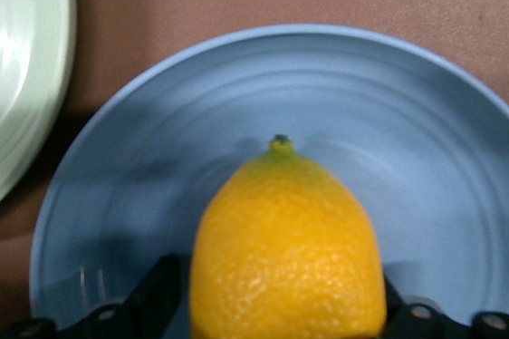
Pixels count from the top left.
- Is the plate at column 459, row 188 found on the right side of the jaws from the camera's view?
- yes
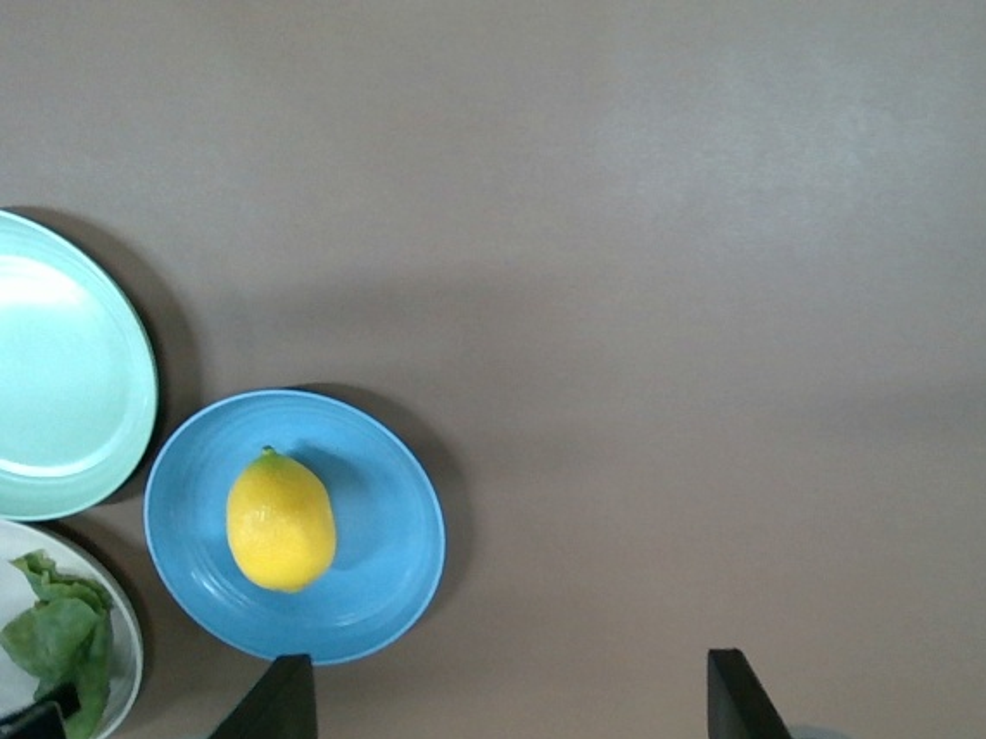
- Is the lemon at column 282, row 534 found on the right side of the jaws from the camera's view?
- no
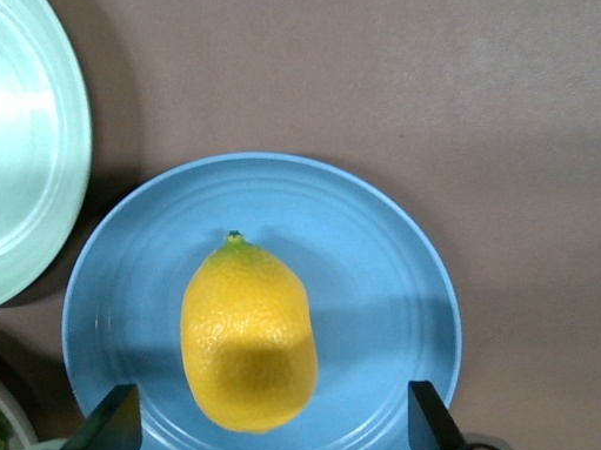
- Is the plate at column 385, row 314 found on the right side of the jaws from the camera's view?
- yes
